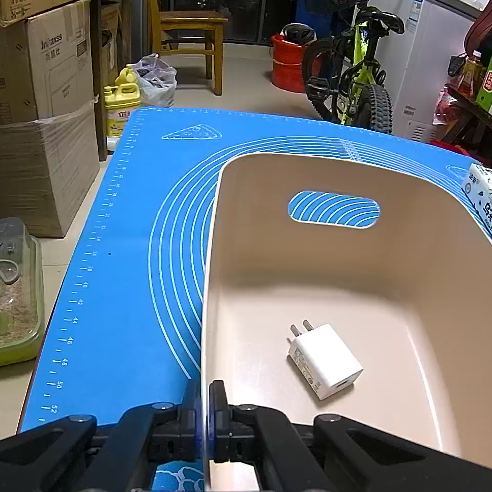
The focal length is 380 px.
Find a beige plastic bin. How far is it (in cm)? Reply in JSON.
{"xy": [460, 292], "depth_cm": 25.1}
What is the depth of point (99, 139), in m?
1.236
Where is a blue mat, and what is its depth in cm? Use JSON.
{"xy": [129, 271], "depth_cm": 33.9}
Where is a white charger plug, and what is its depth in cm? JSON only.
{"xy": [325, 360], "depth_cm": 25.8}
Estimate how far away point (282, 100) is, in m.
1.847
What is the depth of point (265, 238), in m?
0.310
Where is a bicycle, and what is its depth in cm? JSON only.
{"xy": [353, 68], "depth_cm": 92.9}
